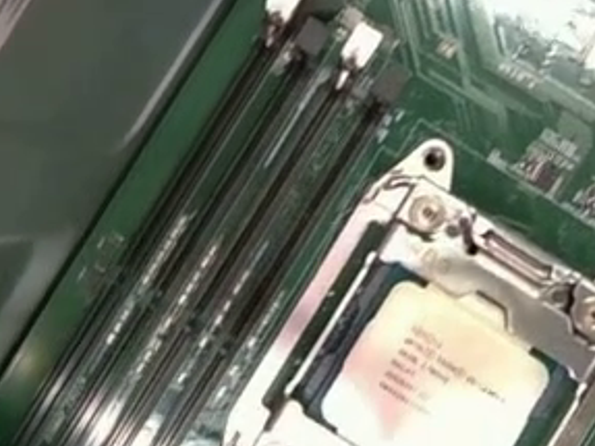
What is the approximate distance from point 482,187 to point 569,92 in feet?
0.105

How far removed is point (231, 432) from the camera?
0.206 metres

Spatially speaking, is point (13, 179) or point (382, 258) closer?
point (13, 179)

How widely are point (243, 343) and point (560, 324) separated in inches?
2.97

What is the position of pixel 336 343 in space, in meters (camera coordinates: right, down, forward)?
(0.009, 0.028, 0.203)

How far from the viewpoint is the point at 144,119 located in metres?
0.199

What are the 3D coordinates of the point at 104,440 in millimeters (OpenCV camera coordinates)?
(-47, 53, 207)

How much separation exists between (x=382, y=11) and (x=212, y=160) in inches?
2.21

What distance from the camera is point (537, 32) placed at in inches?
7.93

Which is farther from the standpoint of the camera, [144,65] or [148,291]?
[148,291]

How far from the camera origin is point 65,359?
0.673 feet

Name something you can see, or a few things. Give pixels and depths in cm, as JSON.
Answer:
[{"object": "case wall", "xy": [137, 108], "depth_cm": 19.2}, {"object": "cpu", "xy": [436, 380], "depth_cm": 19.7}]

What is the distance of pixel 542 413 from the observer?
0.201m

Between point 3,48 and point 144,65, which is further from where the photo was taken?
point 144,65

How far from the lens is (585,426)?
202 millimetres

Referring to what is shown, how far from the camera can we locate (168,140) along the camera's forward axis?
0.205 meters

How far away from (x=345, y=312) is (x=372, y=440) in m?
0.030

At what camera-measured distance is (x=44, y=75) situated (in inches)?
5.01
